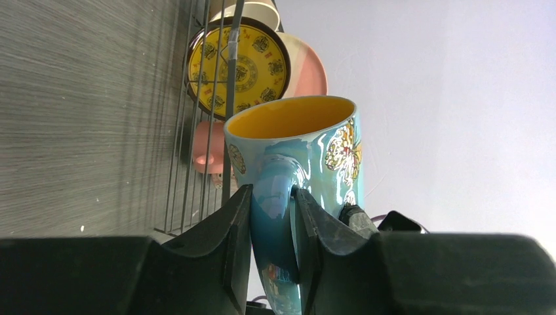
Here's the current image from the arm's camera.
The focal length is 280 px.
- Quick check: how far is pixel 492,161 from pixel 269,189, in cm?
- About 78.6 cm.
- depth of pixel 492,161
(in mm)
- Estimated at 697 mm.
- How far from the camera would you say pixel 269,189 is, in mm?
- Around 122 mm.
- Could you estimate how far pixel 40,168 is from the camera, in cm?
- About 22.2 cm.
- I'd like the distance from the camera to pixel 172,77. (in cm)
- Pixel 172,77 sits about 39.8 cm away.
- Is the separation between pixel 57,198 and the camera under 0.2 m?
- nope
